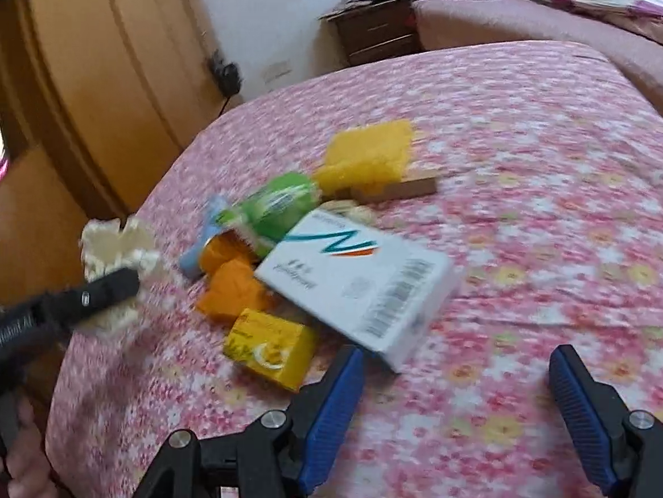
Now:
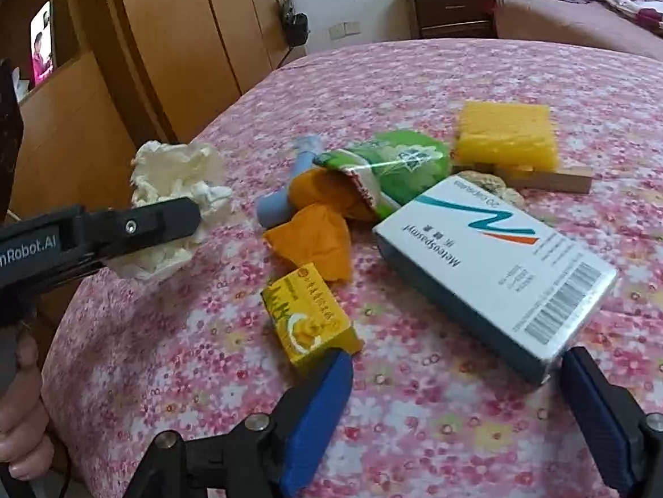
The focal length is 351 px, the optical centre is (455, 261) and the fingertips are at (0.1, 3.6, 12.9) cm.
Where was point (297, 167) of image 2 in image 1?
[206, 226]
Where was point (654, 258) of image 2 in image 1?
[497, 239]
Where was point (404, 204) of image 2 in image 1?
[277, 244]
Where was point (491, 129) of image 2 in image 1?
[345, 157]
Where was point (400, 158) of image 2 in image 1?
[268, 205]
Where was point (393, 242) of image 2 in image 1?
[267, 281]
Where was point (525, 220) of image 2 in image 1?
[368, 234]
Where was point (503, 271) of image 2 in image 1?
[346, 284]
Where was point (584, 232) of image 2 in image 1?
[426, 231]
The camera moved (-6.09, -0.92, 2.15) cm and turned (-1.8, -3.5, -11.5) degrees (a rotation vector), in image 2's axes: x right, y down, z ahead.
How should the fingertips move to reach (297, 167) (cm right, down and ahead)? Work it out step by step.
In image 1: (206, 226)
Lens distortion: too large to triangulate
Depth: about 18.9 cm
Right of the camera: about -9.4 cm
Down from the camera: about -5.6 cm
Offset = (right, down, depth) - fingertips = (-9.4, -5.6, 18.9) - (0.1, 3.6, 12.9) = (-9.5, -9.2, 6.0) cm
Would closing now pinch that exact spot? no
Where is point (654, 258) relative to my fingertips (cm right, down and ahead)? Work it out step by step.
In image 1: (497, 239)
Lens distortion: too large to triangulate
Depth: about 14.6 cm
Right of the camera: about 9.4 cm
Down from the camera: about -0.1 cm
Offset = (right, down, depth) - fingertips = (9.4, -0.1, 14.6) - (0.1, 3.6, 12.9) = (9.3, -3.7, 1.7) cm
Would closing now pinch that exact spot? no
